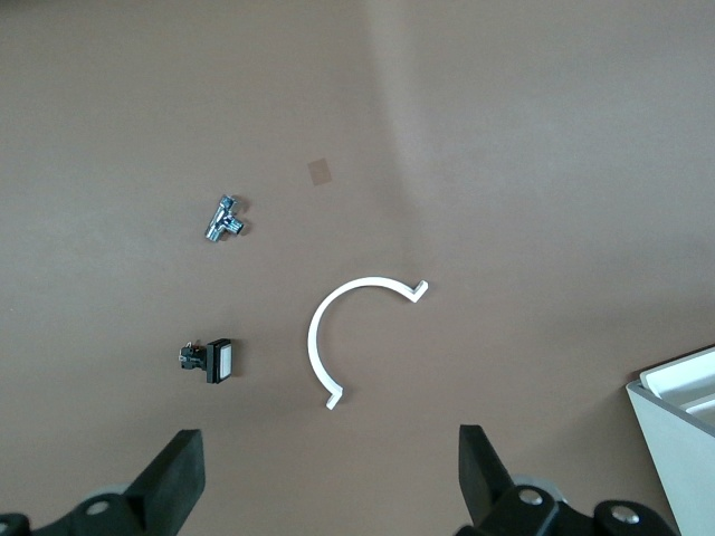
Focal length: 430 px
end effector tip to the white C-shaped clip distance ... 38 cm
